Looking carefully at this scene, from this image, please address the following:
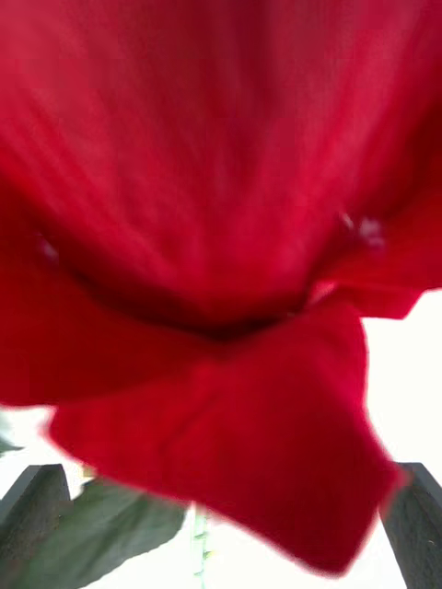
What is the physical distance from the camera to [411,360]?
9.7cm

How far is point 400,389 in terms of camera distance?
10.1cm

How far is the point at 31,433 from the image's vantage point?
145 millimetres

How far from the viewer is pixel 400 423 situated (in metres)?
0.106

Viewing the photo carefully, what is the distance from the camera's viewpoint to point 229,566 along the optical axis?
0.157 meters
